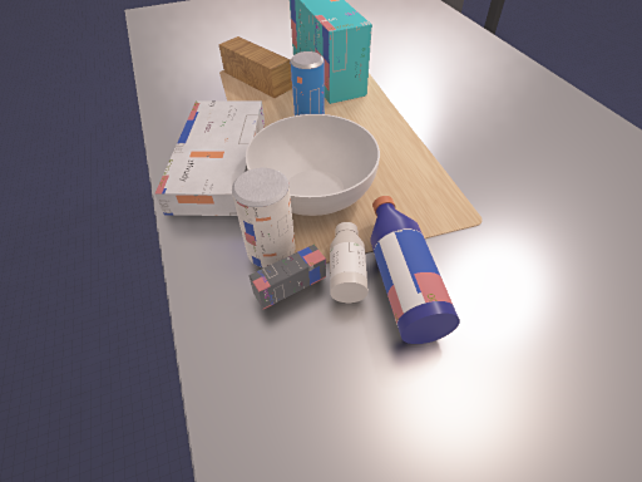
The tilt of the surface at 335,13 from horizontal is 0°.
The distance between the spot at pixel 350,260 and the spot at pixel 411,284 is 8.2 cm.
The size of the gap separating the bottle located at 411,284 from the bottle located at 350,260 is 0.9 cm.
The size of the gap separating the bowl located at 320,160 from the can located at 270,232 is 0.6 cm.
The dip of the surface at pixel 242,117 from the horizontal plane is 0°.
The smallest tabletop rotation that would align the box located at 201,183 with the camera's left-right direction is 88°.
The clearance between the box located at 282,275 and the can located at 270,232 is 1.7 cm.
